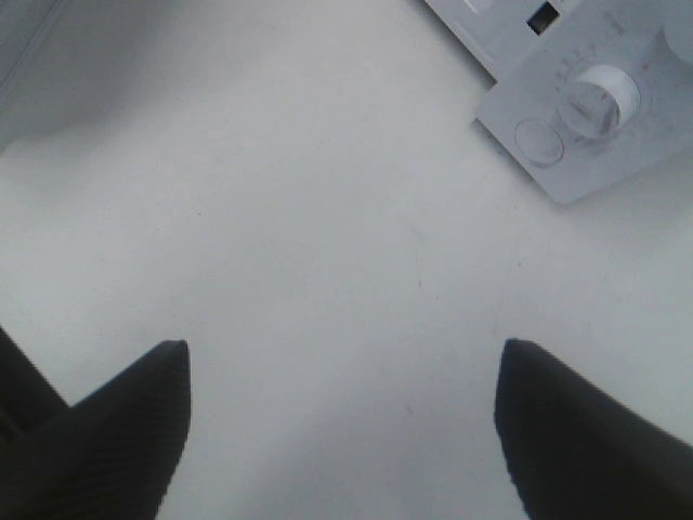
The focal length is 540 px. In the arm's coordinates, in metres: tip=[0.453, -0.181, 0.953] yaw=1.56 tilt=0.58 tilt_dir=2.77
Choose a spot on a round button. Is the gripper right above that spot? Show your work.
Round button: pixel (537, 140)
Going straight down, the gripper lands at: (255, 351)
Gap right in the image ≈ 0.177 m
Gap up in the image ≈ 0.138 m
Image right, in the arm's axes = (cos(yaw), sin(yaw)) = (cos(1.56), sin(1.56)) = (0.011, 1.000)
Image up, in the arm's axes = (-sin(yaw), cos(yaw)) = (-1.000, 0.011)
Move = gap right · image right + gap up · image up = 0.177 · (0.011, 1.000) + 0.138 · (-1.000, 0.011) = (-0.136, 0.179) m
Goal = tip + move = (0.453, -0.181) + (-0.136, 0.179) = (0.317, -0.002) m
Distance to move = √((-0.136)² + 0.179²) = 0.225 m
Lined up (within 0.02 m)? 0.225 ≥ 0.02, so no
